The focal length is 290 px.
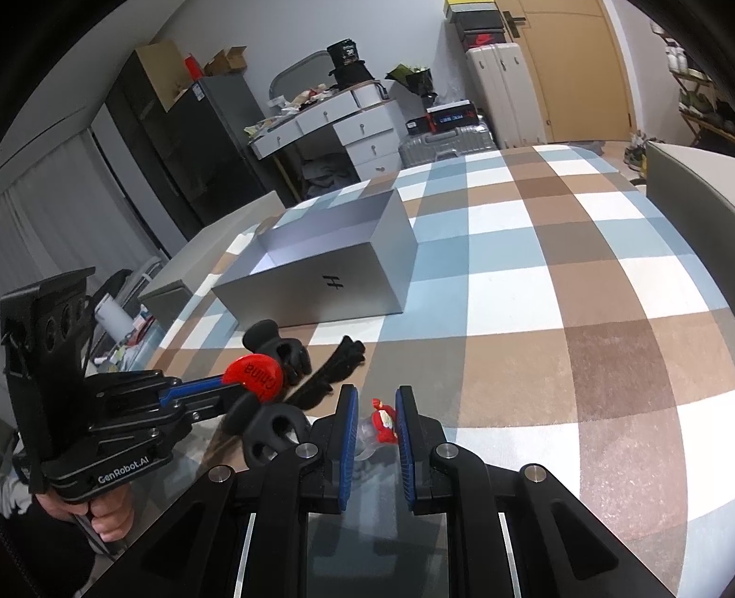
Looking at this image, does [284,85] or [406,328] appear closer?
[406,328]

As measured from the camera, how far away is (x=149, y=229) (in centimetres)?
251.7

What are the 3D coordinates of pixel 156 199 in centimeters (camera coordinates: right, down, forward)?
(-213.5, -104.9, 223.3)

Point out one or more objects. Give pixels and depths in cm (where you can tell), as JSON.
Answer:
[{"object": "small red-and-clear trinket", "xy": [382, 423]}, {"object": "thin red disc", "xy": [252, 376], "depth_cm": 16.8}]

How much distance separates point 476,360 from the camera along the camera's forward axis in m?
0.159

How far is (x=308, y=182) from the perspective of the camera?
1.952 meters

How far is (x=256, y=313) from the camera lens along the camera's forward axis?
0.877 ft

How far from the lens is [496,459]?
0.364 feet

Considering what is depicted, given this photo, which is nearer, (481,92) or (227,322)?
(227,322)

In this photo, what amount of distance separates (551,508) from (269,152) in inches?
82.42

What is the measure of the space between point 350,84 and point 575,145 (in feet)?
5.013

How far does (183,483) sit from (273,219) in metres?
0.547

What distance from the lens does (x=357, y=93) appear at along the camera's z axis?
52.83 inches

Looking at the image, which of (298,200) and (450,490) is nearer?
(450,490)

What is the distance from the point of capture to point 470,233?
261mm

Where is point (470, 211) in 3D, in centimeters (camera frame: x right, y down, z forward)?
(11.2, -9.7, 29.4)

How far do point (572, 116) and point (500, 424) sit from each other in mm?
2268

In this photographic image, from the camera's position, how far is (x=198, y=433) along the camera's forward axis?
0.675ft
